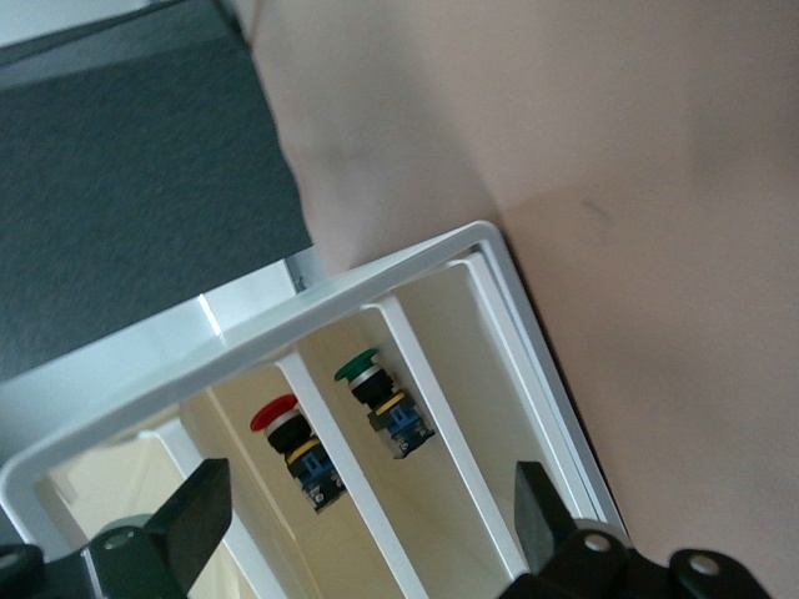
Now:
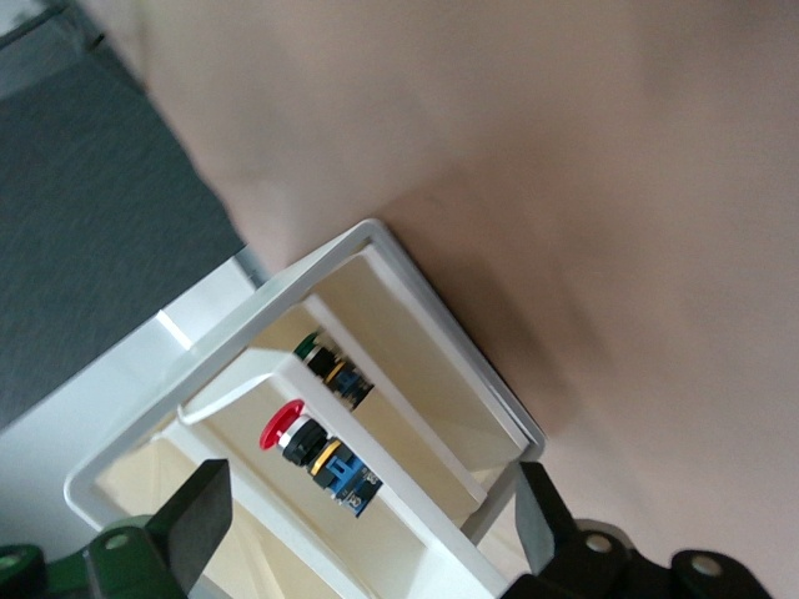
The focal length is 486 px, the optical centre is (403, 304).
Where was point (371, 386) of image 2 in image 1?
[431, 432]
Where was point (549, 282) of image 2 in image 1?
[755, 355]
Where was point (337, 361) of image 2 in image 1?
[396, 390]
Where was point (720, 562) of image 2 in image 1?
on the gripper
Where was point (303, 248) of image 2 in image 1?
[377, 251]
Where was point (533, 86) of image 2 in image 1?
out of view
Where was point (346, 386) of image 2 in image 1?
[399, 425]
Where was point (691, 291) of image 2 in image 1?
out of view
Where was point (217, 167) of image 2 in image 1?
[304, 143]
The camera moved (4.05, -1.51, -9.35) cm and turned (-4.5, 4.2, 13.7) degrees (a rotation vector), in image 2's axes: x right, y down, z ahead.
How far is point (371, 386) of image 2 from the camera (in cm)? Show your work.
Match in image 1: (431, 432)
Lens distortion: small
Without the rotation = (431, 432) rotated by (4.5, -4.2, -13.7) degrees = (420, 386)
Disparity in x = 420 - 371 = 49 px
Pixels from centre = 420 - 403 = 17 px
Depth = (focal length × move right - pixels from centre × move ahead) / disparity = (486 × 4.05 - 17 × (-9.35)) / 49 = (1968.3 - (-158.95)) / 49 = 2127.25 / 49 = 43.4 cm
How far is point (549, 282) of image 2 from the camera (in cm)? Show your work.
Match in image 1: (755, 355)
Lens distortion: small
Without the rotation = (755, 355) rotated by (4.5, -4.2, -13.7) degrees = (702, 239)
Disparity in x = 702 - 549 = 153 px
Pixels from centre = 702 - 403 = 299 px
Depth = (focal length × move right - pixels from centre × move ahead) / disparity = (486 × 4.05 - 299 × (-9.35)) / 153 = (1968.3 - (-2795.65)) / 153 = 4763.95 / 153 = 31.1 cm
